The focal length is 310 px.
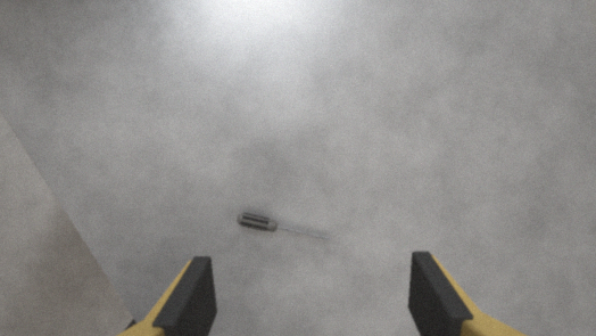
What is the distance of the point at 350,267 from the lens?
0.341 m

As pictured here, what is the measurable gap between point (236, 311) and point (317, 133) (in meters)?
0.208

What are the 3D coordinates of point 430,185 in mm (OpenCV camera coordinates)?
(147, 19, 337)

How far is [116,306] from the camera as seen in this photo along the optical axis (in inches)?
40.00

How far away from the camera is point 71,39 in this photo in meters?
0.301

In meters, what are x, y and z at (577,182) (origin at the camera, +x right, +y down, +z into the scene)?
(0.324, 0.017, 0.347)

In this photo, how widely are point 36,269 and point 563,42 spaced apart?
1347 mm

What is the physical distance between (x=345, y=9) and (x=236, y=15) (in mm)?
110

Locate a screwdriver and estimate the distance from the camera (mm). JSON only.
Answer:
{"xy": [268, 224], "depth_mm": 318}

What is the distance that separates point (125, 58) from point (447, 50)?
0.327 meters

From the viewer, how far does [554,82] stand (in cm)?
33.3

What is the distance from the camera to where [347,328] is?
349 mm

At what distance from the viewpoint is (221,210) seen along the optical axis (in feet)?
1.072

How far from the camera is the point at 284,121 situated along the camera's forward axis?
32.1 centimetres

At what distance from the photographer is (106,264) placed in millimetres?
326
